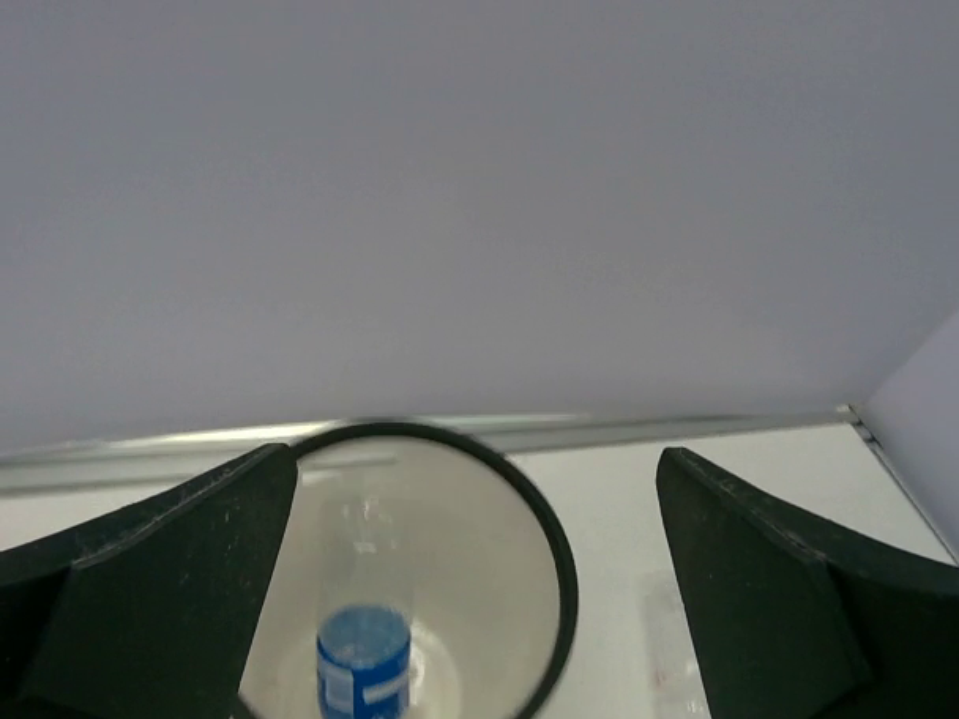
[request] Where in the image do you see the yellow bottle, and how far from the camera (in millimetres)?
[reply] I can't see the yellow bottle here.
